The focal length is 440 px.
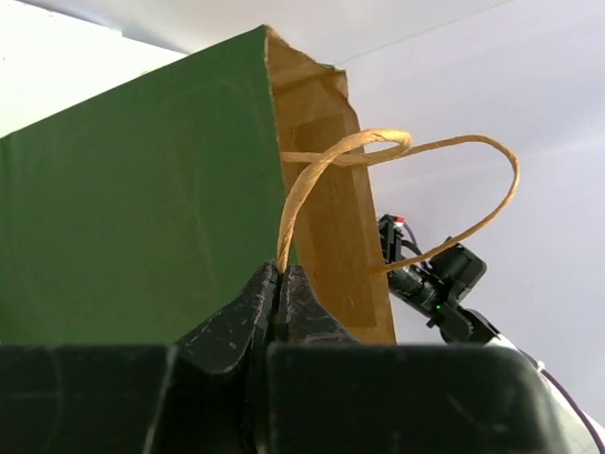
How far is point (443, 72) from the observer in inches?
29.05

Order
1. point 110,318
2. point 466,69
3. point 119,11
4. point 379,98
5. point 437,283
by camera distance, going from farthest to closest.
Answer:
point 379,98 → point 466,69 → point 437,283 → point 119,11 → point 110,318

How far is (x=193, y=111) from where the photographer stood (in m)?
0.215

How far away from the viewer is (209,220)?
0.694 feet

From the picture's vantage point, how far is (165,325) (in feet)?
0.746

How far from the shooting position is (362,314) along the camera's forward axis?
0.295 m

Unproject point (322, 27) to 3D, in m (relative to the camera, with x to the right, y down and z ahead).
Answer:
(0.029, -0.290, 0.628)

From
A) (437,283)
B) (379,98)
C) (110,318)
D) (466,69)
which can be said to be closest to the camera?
(110,318)

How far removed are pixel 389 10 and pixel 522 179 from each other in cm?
34.4

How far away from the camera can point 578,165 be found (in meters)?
0.678

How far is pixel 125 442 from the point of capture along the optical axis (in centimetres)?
3.0

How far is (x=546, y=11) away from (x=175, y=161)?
687 millimetres

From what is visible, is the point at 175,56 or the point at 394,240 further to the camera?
the point at 394,240

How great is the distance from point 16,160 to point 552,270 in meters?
0.753

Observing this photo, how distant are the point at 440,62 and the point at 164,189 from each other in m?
0.649

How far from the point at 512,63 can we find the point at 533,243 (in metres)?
0.294

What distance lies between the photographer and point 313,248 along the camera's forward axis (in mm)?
314

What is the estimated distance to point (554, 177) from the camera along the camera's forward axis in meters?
0.695

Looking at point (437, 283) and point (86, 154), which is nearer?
point (86, 154)

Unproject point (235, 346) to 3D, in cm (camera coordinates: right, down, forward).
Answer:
(-1.2, 2.2, 7.9)

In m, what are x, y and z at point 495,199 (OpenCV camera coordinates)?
(0.327, -0.047, 0.738)

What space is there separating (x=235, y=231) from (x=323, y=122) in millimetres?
130

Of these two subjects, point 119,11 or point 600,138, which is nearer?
point 119,11
